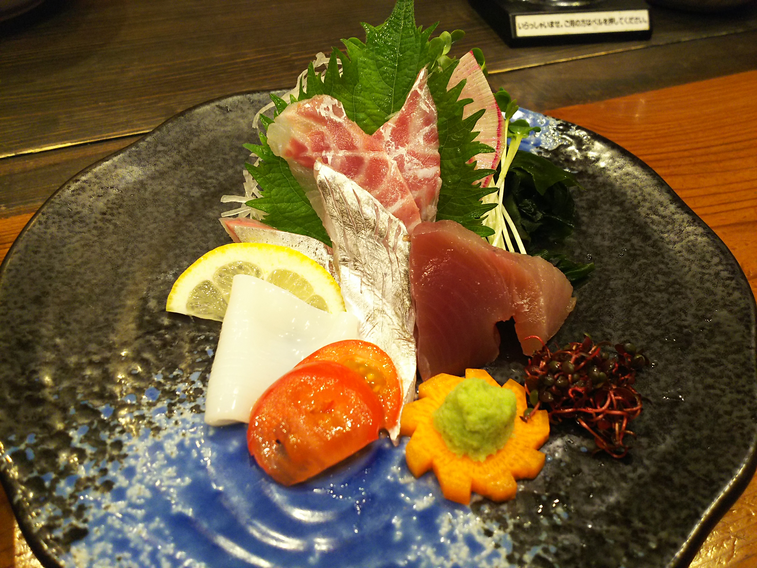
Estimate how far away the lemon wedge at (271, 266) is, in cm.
17.2
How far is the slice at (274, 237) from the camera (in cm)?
18.1
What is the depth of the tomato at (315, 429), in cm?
14.2
